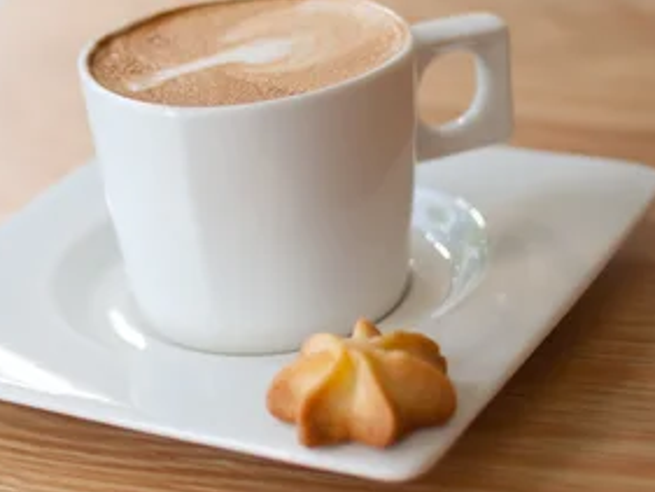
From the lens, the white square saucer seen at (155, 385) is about 69.8 cm away.
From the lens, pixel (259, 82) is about 70.3 cm away.
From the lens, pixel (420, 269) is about 73.3 cm away.
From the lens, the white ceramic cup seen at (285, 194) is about 69.4 cm away.
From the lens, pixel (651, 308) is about 72.1 cm away.
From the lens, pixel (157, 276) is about 71.2 cm away.
